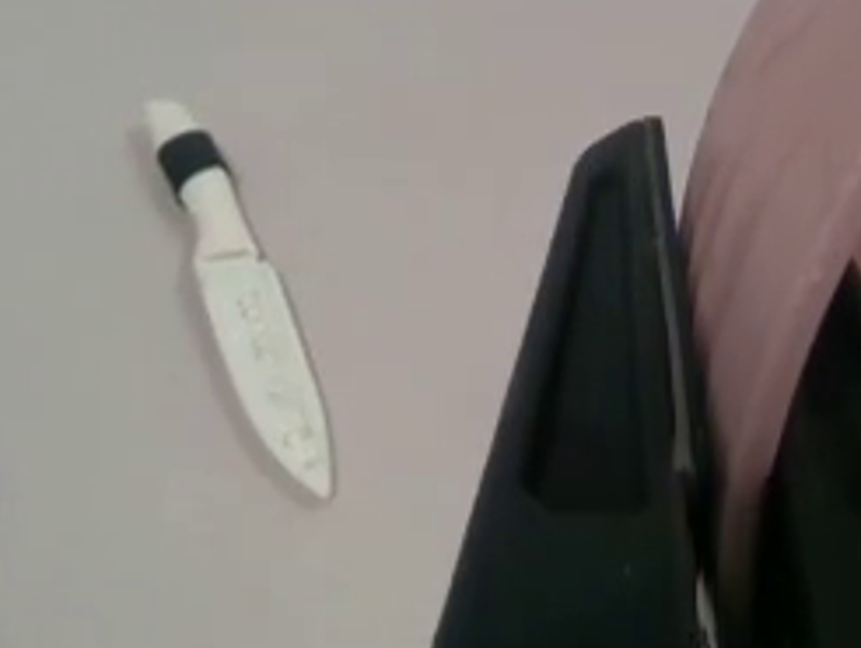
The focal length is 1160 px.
Query: Jaw opening for the small knife? No need to be exact.
Result: About 3 cm
Query: Quick one: depth of the small knife? No need to be exact.
Result: About 39 cm
